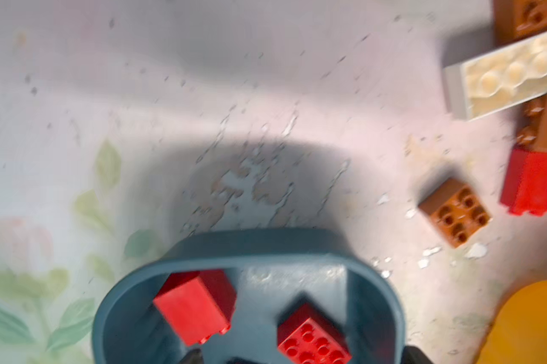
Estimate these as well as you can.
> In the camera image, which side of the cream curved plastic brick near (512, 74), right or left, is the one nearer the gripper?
left
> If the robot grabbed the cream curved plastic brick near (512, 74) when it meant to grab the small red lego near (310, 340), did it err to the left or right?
right
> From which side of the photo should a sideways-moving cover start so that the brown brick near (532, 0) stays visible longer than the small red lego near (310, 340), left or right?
left
